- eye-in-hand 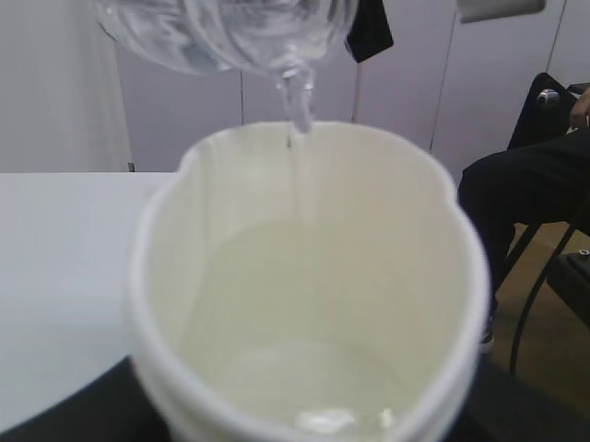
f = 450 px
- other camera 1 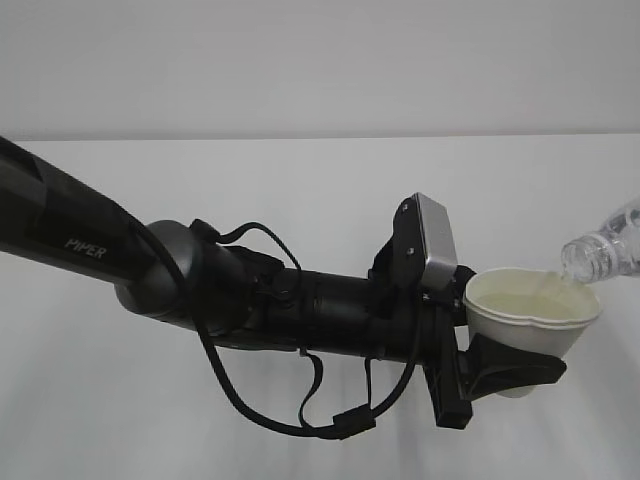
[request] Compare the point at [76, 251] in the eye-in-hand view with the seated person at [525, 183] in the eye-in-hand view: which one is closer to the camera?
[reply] The point at [76, 251] in the eye-in-hand view
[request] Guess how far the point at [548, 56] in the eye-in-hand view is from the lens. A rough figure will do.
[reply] Approximately 1.7 metres
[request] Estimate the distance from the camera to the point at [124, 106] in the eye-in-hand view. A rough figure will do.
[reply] Approximately 1.5 metres
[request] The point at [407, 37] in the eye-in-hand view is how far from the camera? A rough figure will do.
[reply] Approximately 1.6 metres
